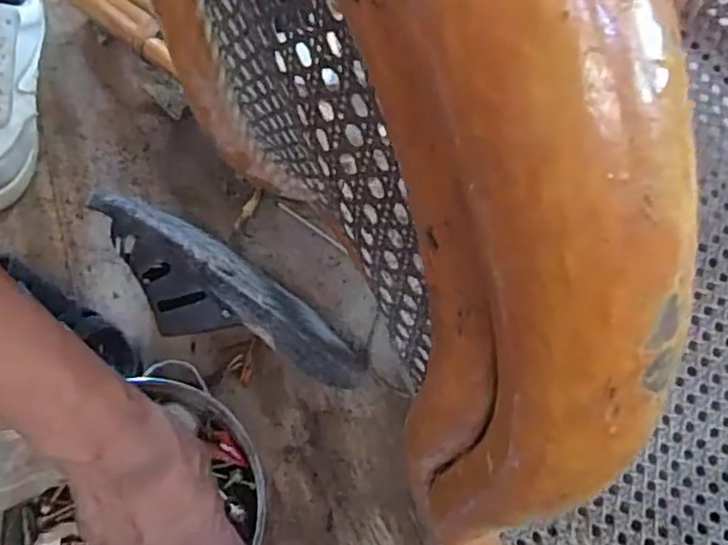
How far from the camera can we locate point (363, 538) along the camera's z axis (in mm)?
444

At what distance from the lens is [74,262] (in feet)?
1.724

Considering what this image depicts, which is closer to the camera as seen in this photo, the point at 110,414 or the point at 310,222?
the point at 110,414

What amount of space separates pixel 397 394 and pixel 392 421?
21 millimetres

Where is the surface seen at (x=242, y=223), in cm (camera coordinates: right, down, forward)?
(-10.9, -4.3, 55.5)

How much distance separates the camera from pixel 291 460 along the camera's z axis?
0.467 meters

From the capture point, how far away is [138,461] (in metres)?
0.321

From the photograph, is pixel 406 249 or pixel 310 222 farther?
pixel 310 222

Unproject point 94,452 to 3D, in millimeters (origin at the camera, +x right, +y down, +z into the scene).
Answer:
(-138, 92, 308)

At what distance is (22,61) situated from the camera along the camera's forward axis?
55.6 cm

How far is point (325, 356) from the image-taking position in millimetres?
425

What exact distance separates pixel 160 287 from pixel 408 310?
0.265m

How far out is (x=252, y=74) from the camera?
12.37 inches

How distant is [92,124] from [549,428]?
0.595 meters

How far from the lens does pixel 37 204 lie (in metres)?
0.550

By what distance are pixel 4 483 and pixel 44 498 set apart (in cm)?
3.8

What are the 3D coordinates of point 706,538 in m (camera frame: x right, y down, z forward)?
(0.226, 0.177, 0.419)

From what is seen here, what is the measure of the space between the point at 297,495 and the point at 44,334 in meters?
0.246

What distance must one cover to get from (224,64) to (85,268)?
11.10 inches

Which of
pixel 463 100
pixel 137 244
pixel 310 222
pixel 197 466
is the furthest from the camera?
pixel 310 222

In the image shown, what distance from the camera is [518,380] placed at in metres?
0.109

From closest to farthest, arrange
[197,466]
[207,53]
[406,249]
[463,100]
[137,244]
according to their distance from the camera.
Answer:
[463,100]
[406,249]
[207,53]
[197,466]
[137,244]

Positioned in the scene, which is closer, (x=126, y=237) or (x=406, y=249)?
(x=406, y=249)
